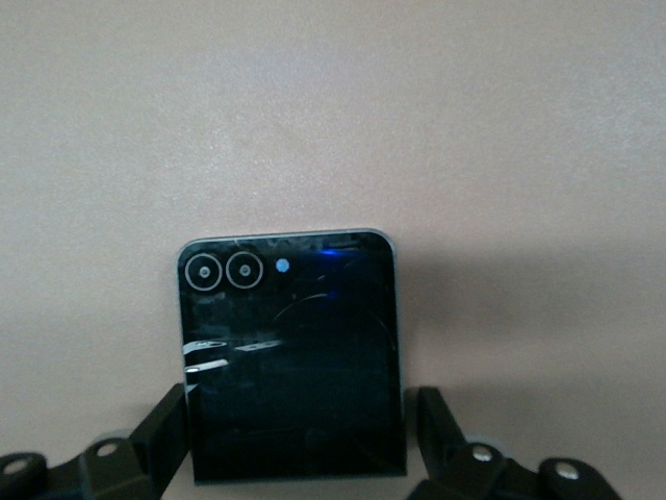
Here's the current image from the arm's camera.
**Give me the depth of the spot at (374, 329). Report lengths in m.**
0.128 m.

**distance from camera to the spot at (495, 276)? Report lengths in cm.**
14.2 cm.

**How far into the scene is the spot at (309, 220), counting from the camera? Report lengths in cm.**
14.3 cm.

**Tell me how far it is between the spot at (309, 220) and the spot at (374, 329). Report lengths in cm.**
4.4 cm.

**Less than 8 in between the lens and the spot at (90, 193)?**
Yes.

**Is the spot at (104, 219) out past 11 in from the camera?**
No.

